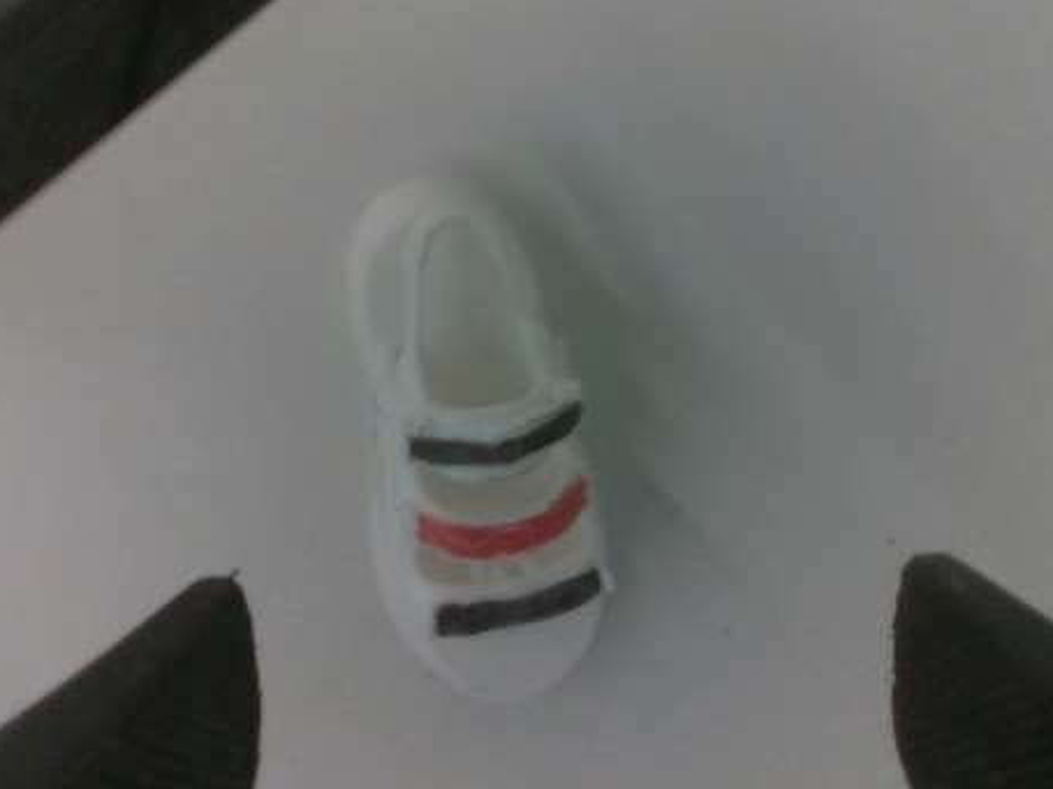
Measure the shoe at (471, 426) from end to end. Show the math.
Actual span ≈ 13.8 cm
Endpoints: (436, 178), (510, 701)
Span in pixels = √((510 − 436)² + (701 − 178)²) = 528 px
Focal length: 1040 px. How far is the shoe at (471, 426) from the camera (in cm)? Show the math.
Distance from the camera = focal length × actual span / span in pixels = 1040 × 13.8 / 528 = 27.2 cm
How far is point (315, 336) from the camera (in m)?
0.268
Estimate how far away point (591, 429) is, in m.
0.287
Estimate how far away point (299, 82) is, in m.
0.273
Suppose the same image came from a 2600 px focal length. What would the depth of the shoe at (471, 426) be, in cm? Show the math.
Distance from the camera = focal length × actual span / span in pixels = 2600 × 13.8 / 528 = 68.0 cm
